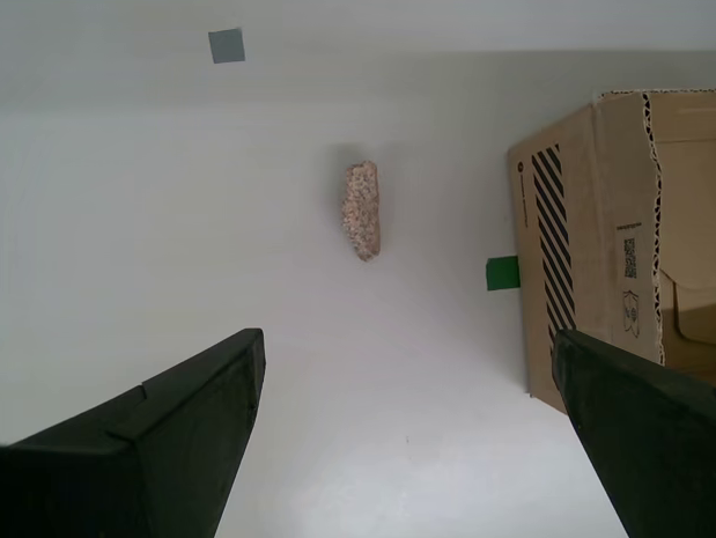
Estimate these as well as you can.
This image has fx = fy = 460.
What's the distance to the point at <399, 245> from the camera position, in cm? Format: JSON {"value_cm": 35.1}
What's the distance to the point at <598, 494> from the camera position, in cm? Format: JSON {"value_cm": 37.0}
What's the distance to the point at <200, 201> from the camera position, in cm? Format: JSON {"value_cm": 33.5}
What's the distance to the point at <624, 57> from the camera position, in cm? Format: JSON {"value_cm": 37.5}
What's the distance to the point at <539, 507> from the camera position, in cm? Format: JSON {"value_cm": 36.4}
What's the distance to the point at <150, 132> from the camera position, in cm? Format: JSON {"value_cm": 33.2}
